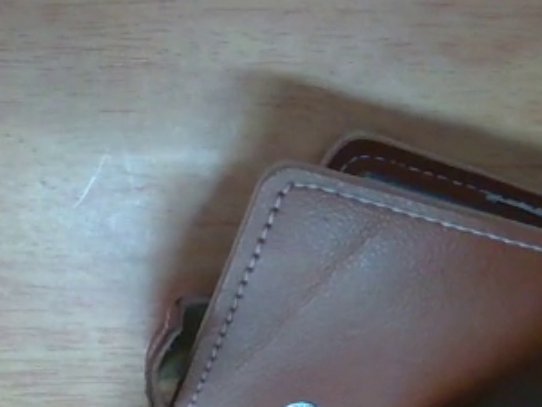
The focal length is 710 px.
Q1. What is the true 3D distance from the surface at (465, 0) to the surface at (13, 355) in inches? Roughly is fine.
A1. 4 inches

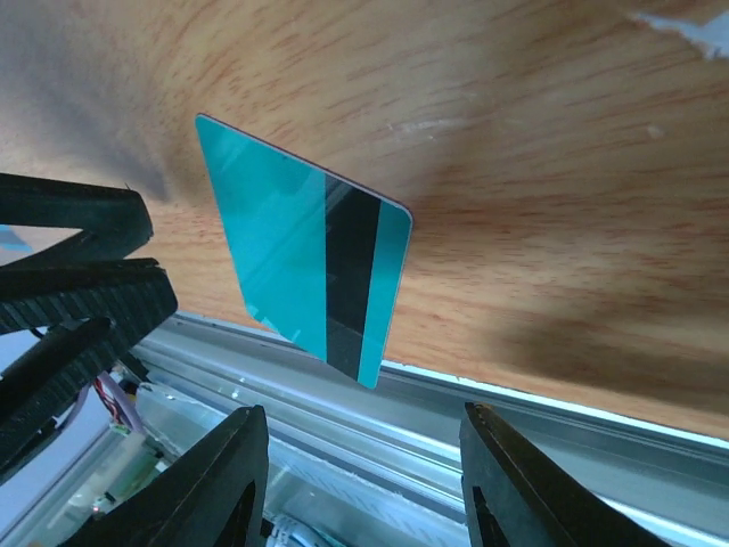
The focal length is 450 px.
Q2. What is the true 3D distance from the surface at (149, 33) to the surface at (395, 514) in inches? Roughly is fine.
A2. 9 inches

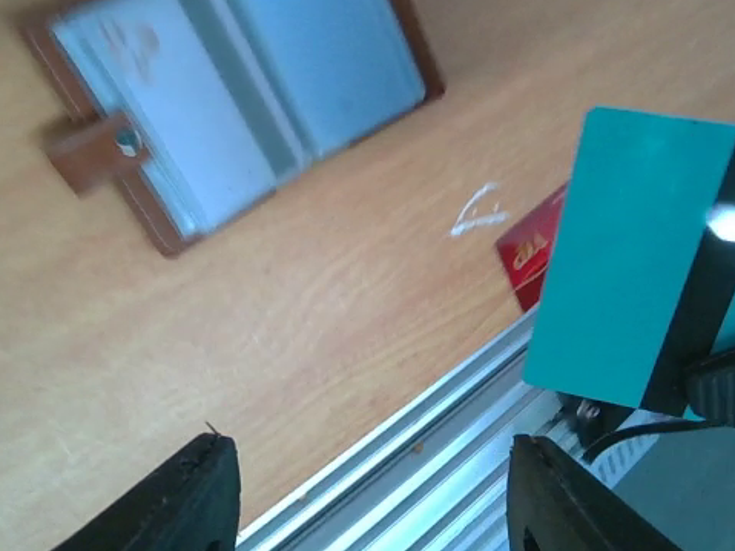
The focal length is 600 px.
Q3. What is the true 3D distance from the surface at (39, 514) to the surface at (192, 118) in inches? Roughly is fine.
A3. 7 inches

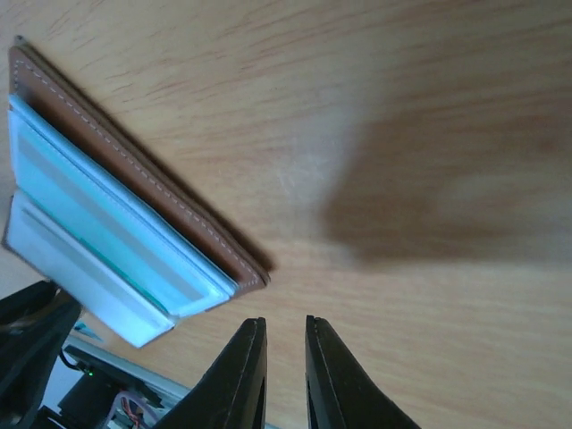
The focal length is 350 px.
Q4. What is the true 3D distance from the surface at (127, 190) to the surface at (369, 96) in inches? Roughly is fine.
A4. 4 inches

